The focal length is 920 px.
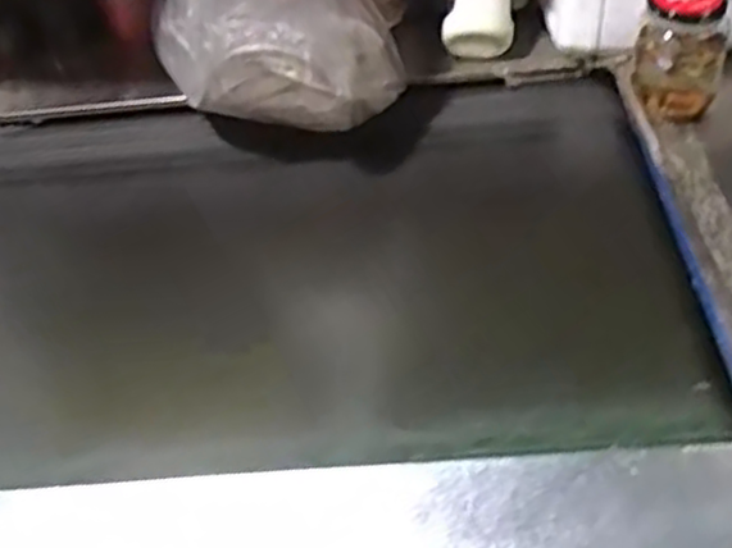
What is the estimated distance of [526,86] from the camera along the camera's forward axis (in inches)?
38.44

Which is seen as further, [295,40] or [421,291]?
[421,291]

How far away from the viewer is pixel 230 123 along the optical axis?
961mm

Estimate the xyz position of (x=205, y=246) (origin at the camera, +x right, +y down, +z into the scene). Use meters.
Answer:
(-0.156, -0.030, 0.910)

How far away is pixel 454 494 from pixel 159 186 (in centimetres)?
47.0

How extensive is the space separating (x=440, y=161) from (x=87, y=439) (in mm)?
420

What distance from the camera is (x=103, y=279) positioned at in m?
0.899

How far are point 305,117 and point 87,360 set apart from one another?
30.4cm

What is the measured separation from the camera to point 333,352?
2.964 feet

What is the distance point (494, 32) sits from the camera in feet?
3.143

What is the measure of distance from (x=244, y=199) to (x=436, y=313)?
8.61 inches

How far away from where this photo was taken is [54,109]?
3.280ft

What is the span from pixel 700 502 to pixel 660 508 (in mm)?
24

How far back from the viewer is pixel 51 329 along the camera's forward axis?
0.890m

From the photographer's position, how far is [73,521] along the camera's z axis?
2.056 ft

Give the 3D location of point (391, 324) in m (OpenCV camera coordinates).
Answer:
(0.025, 0.046, 0.903)

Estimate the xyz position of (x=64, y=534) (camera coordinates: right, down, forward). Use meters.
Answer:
(-0.191, 0.163, 0.622)

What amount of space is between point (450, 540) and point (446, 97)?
20.49 inches

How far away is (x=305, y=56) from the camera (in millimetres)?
783
